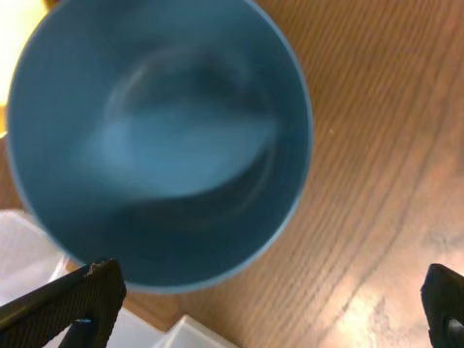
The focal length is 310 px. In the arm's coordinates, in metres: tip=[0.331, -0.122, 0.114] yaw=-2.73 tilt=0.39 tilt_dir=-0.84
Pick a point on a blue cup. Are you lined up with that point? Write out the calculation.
Blue cup: at (160, 114)
Spot straight below the gripper: (293, 212)
Offset right in the image ≈ -0.094 m
Offset up in the image ≈ 0.069 m
Image right, in the arm's axes = (cos(yaw), sin(yaw)) = (cos(-2.73), sin(-2.73)) = (-0.916, -0.400)
Image up, in the arm's axes = (-sin(yaw), cos(yaw)) = (0.400, -0.916)
Move = offset right × image right + offset up × image up = -0.094 × (-0.916, -0.400) + 0.069 × (0.400, -0.916) = (0.114, -0.026) m
Target = tip + move = (0.331, -0.122) + (0.114, -0.026) = (0.445, -0.148) m
Distance to move = √(0.114² + (-0.026)²) = 0.117 m
Lined up (within 0.02 m)? 0.117 ≥ 0.02, so no
